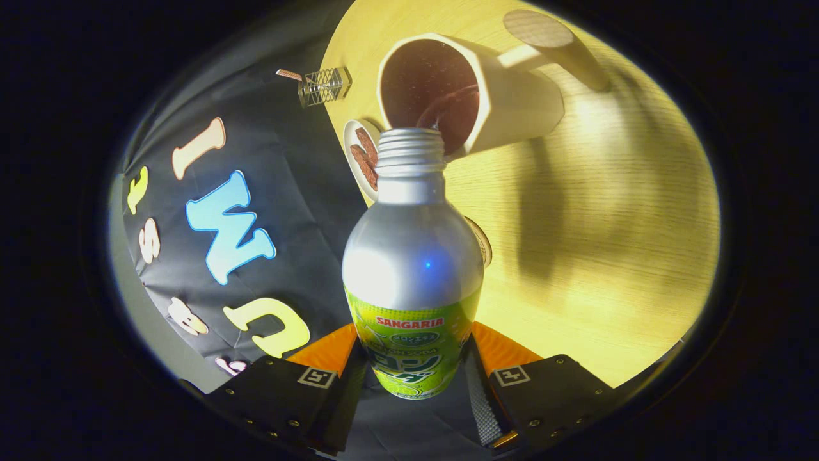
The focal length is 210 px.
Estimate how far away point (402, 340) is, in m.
0.083
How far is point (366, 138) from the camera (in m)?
0.365
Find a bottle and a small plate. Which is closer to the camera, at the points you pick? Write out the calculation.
Bottle: at (413, 261), depth ~ 7.3 cm
Small plate: at (356, 123), depth ~ 36.1 cm
Depths: 7.3 < 36.1
Closer to the camera: bottle
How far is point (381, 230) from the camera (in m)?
0.078
